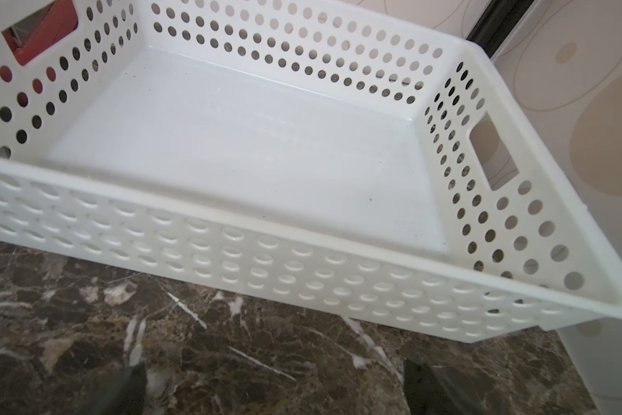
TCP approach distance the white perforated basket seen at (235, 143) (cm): 18
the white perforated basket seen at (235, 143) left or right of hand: left
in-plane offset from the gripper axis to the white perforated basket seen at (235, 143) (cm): left 4; up 4
